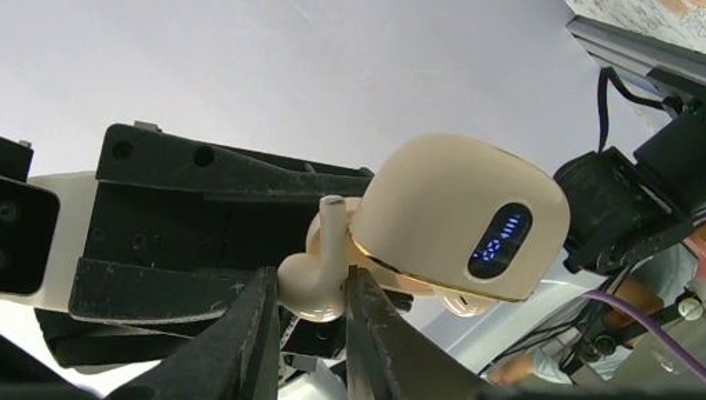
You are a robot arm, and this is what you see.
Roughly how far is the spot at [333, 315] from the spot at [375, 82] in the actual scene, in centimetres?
They're about 64.6cm apart.
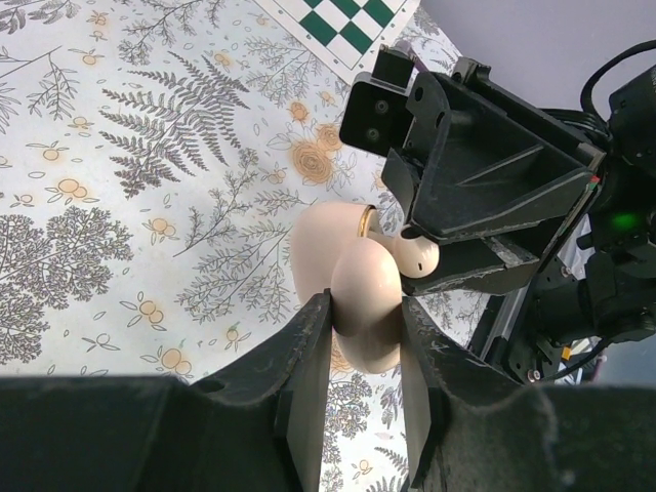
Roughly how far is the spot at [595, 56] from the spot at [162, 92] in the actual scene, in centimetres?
They're about 56.8cm apart.
